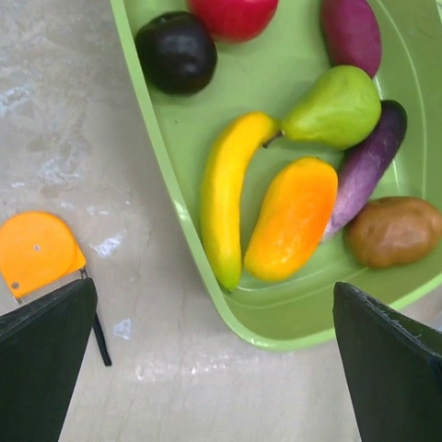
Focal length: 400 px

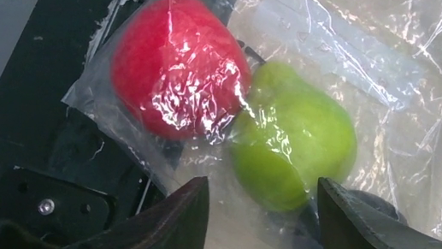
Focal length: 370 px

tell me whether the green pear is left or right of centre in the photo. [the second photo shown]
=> right
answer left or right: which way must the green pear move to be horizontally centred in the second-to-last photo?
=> left
